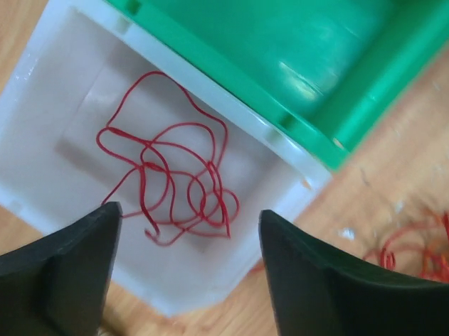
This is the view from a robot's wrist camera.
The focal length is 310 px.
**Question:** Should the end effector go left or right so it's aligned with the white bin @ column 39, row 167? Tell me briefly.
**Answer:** Left!

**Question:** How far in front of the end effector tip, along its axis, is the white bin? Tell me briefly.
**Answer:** Around 48 mm forward.

